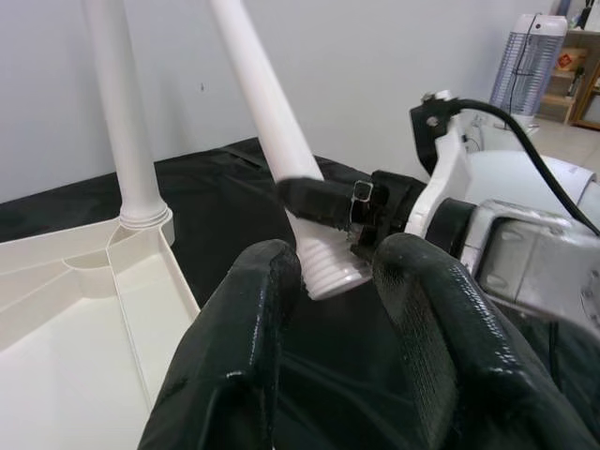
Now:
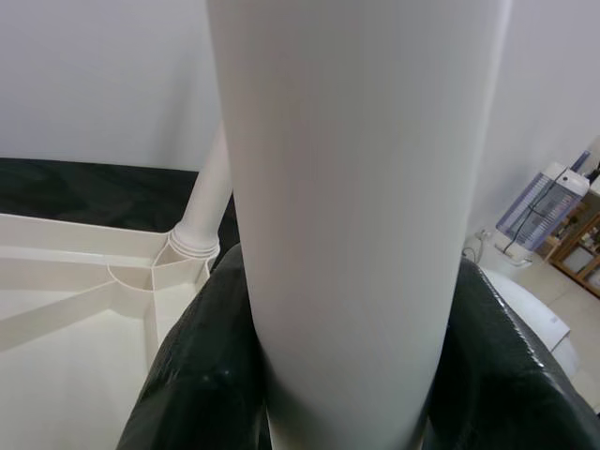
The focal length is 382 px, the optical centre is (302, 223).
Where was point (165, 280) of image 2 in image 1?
[128, 257]
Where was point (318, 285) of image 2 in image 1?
out of view
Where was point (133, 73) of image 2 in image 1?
[37, 91]
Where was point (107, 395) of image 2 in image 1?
[82, 361]
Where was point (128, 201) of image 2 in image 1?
[85, 208]
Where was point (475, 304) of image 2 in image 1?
on the gripper
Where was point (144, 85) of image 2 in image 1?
[54, 99]
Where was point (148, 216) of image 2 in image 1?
[106, 214]
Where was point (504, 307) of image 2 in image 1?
on the gripper
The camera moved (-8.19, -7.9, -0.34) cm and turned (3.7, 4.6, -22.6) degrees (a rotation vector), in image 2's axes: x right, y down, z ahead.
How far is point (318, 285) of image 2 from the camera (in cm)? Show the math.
In image 1: out of view, so can't triangulate
Depth ≈ 5.2 cm
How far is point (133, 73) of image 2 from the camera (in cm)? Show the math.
In image 1: (37, 91)
Lens distortion: small
Corrected for the turn = (37, 91) rotated by (-3.7, -4.6, 22.6) degrees = (68, 12)
Disparity in x = 68 − 133 = -65 px
Pixels from centre = 68 − 302 = -234 px
Depth = (focal length × move right − pixels from centre × move ahead) / disparity = (382 × (-8.19) − (-234) × (-0.34)) / (-65) = (-3128.58 − 79.56) / (-65) = -3208.14 / (-65) = 49.4 cm
